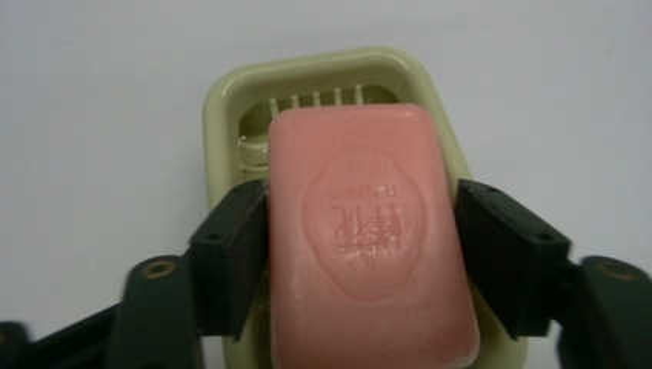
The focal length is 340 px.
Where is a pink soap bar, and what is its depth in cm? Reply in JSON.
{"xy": [372, 305], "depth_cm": 7.1}
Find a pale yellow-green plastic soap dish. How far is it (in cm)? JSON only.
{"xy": [369, 74], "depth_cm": 13.3}
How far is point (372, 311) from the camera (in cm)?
7.1
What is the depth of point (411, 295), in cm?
7.2
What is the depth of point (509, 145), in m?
0.152
